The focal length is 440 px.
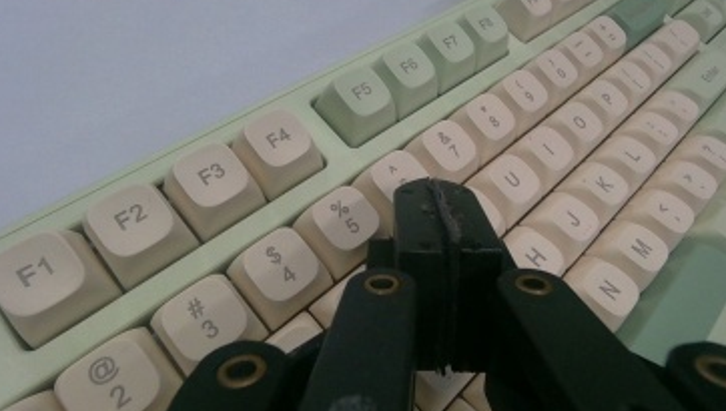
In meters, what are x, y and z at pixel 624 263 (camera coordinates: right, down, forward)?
(0.070, 0.015, 0.112)

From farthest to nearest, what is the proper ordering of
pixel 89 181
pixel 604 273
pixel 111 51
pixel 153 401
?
pixel 111 51, pixel 89 181, pixel 604 273, pixel 153 401

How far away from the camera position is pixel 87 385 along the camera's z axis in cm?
7.7

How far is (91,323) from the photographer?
0.287ft

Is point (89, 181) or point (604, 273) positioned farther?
point (89, 181)

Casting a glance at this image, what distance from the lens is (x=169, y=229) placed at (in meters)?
0.092

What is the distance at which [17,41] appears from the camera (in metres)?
0.162

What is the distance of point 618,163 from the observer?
0.426 ft

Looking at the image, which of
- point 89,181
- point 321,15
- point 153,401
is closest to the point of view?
point 153,401

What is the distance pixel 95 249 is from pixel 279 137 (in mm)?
46

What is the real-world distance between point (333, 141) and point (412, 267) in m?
0.057

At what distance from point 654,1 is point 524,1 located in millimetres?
68

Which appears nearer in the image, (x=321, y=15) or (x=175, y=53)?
(x=175, y=53)

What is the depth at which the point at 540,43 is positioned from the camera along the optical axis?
157mm

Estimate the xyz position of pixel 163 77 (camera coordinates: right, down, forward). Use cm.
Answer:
(-7.3, -4.7, 16.2)

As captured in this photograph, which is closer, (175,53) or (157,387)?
(157,387)

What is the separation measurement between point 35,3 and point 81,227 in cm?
13.5

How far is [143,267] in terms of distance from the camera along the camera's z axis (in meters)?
0.092

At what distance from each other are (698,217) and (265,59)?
16.2 centimetres

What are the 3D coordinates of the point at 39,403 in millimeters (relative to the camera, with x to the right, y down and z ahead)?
(-54, 33, 75)

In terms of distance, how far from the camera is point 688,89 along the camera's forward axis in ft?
0.504

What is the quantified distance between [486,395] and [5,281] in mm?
94

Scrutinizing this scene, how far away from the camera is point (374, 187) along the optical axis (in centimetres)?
10.6
